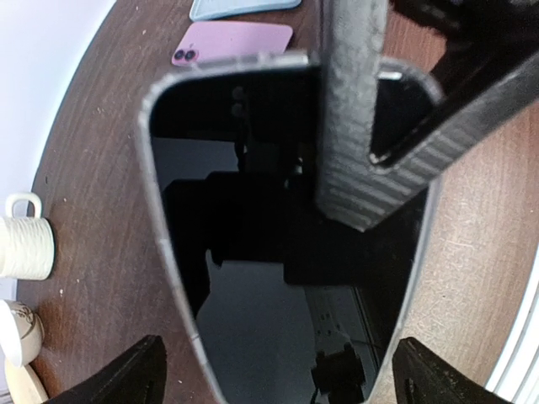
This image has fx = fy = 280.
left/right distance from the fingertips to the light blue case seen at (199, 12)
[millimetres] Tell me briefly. Maybe 109 mm left.
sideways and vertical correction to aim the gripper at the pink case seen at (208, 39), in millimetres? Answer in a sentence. Adjust 87 mm left and 153 mm up.
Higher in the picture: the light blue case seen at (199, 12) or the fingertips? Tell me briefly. In the picture, the light blue case seen at (199, 12) appears higher than the fingertips.
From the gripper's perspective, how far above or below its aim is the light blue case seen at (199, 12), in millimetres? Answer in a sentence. You need 203 mm up.
